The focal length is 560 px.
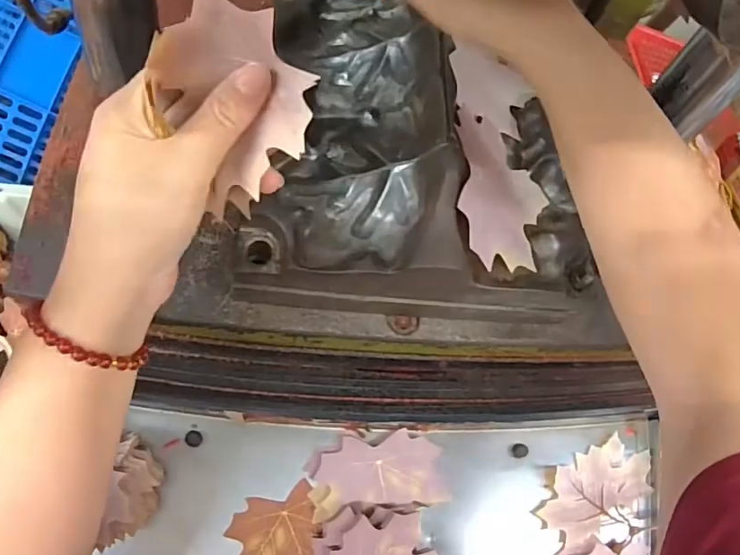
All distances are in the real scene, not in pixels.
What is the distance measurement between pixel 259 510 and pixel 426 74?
1.022 ft

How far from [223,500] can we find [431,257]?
241mm

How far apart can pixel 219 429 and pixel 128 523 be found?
0.105m

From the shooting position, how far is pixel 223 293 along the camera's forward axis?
308 millimetres

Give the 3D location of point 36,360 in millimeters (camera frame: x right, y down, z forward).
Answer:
(-129, 36, 187)

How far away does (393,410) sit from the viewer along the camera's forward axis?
1.217ft

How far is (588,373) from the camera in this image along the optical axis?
1.260ft

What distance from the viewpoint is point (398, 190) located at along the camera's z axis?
28.0 centimetres

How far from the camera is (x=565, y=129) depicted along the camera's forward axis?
231 millimetres

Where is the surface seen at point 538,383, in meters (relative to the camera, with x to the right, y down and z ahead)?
(0.121, 0.079, 0.382)

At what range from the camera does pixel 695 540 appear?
18.8cm

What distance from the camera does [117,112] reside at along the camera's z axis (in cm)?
19.8

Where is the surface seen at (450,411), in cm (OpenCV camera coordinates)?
(5.6, 9.5, 37.9)

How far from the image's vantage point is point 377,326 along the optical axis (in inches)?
12.66

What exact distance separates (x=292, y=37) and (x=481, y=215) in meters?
0.160

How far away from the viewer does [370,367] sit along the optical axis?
1.188 feet

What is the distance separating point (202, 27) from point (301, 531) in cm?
33.3
